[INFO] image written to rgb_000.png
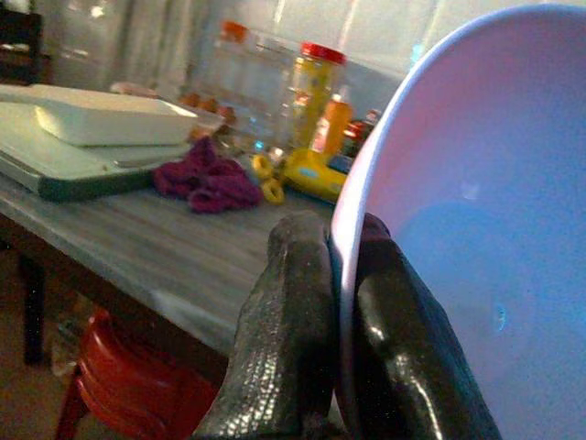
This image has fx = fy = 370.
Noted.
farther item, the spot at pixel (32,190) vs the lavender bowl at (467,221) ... the spot at pixel (32,190)
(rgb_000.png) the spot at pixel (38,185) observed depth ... 13.9in
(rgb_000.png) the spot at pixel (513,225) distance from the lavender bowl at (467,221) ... 0.8in
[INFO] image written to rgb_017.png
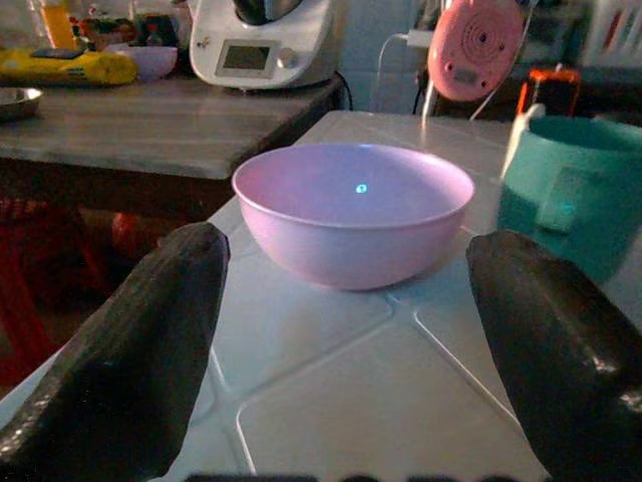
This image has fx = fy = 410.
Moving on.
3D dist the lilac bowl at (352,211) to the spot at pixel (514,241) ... 8.5in
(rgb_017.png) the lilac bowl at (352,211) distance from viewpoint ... 11.9in
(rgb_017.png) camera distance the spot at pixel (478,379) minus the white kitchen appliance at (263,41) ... -24.9in
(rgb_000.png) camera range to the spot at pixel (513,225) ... 5.5in
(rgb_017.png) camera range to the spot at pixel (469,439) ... 6.0in
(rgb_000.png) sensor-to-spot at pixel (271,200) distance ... 19.9in
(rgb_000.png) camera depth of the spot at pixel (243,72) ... 38.0in
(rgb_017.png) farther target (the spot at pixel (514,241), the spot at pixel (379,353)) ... the spot at pixel (379,353)
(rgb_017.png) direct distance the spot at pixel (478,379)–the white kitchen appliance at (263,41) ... 31.3in
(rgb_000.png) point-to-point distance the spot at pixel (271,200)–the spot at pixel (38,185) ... 10.3in
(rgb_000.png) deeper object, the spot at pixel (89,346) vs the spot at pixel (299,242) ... the spot at pixel (89,346)
